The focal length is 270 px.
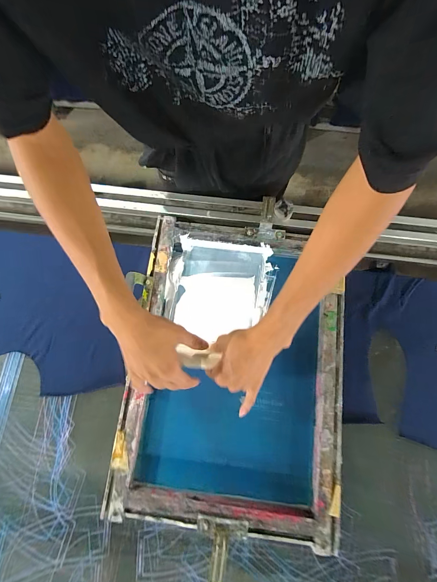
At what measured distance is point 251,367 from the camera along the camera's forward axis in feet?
1.251

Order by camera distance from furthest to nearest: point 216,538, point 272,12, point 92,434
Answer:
point 92,434, point 216,538, point 272,12

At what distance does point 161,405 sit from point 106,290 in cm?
28.3

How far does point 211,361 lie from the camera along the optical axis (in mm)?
410

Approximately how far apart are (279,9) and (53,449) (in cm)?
68.4

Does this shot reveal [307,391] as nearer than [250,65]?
No

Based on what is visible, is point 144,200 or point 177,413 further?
point 144,200

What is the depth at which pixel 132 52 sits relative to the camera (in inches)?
11.10

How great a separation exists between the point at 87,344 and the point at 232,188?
0.436 meters

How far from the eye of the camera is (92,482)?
1.600ft

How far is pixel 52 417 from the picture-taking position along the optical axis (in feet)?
1.657

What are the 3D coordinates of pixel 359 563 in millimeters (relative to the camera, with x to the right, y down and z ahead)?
(246, 476, 464)

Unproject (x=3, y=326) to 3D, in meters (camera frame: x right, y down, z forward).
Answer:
(-0.456, 0.076, 0.565)

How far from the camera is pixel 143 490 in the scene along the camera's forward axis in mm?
459

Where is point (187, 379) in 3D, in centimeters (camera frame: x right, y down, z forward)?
(-4.5, 12.9, 38.8)

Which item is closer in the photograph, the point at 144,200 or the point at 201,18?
the point at 201,18

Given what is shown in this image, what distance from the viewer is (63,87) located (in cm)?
26.4

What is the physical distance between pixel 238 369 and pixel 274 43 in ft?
1.185

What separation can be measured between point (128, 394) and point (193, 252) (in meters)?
0.306

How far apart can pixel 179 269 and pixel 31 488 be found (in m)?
0.484

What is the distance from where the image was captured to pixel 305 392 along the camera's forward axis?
0.507 m

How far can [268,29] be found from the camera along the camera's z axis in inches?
8.76

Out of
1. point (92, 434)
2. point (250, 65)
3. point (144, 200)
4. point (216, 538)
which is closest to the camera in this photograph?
point (250, 65)
